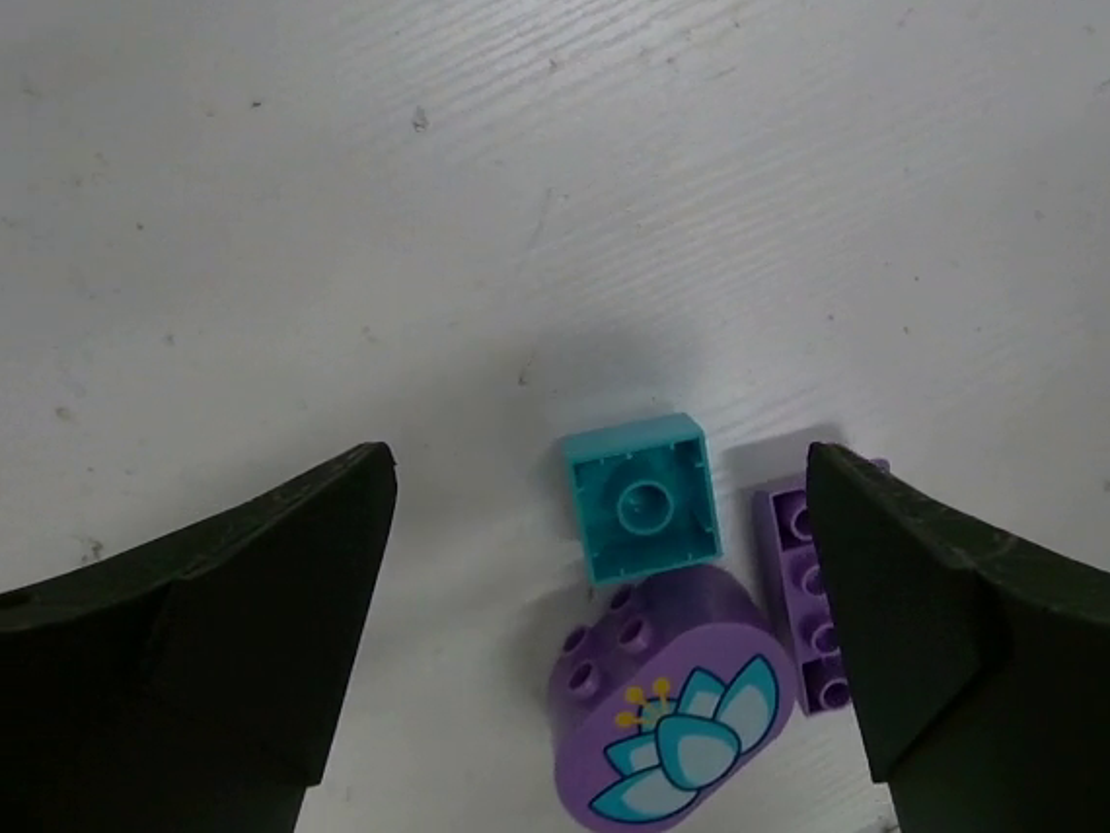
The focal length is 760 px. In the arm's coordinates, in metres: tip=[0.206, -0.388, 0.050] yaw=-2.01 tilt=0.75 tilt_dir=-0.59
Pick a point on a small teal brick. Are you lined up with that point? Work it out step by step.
Small teal brick: at (639, 477)
Where the gripper would land if lowered straight down: (582, 429)
Offset right in the picture ≈ 0.011 m
Offset up in the picture ≈ -0.009 m
Picture right, in the arm's axes = (cos(yaw), sin(yaw)) = (cos(-2.01), sin(-2.01)) = (-0.425, -0.905)
Picture up, in the arm's axes = (-sin(yaw), cos(yaw)) = (0.905, -0.425)
Move = offset right · picture right + offset up · picture up = 0.011 · (-0.425, -0.905) + (-0.009) · (0.905, -0.425) = (-0.013, -0.006) m
Goal = tip + move = (0.206, -0.388) + (-0.013, -0.006) = (0.193, -0.394) m
Distance to move = √((-0.013)² + (-0.006)²) = 0.014 m
Lined up (within 0.02 m)? 0.014 < 0.02, so yes
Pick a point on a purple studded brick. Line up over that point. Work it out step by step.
Purple studded brick: at (672, 623)
Where the gripper would land if lowered straight down: (582, 429)
Offset right in the picture ≈ 0.018 m
Offset up in the picture ≈ -0.043 m
Picture right, in the arm's axes = (cos(yaw), sin(yaw)) = (cos(-2.01), sin(-2.01)) = (-0.425, -0.905)
Picture up, in the arm's axes = (-sin(yaw), cos(yaw)) = (0.905, -0.425)
Move = offset right · picture right + offset up · picture up = 0.018 · (-0.425, -0.905) + (-0.043) · (0.905, -0.425) = (-0.047, 0.002) m
Goal = tip + move = (0.206, -0.388) + (-0.047, 0.002) = (0.159, -0.386) m
Distance to move = √((-0.047)² + 0.002²) = 0.047 m
Already lined up (within 0.02 m)? 0.047 ≥ 0.02, so no
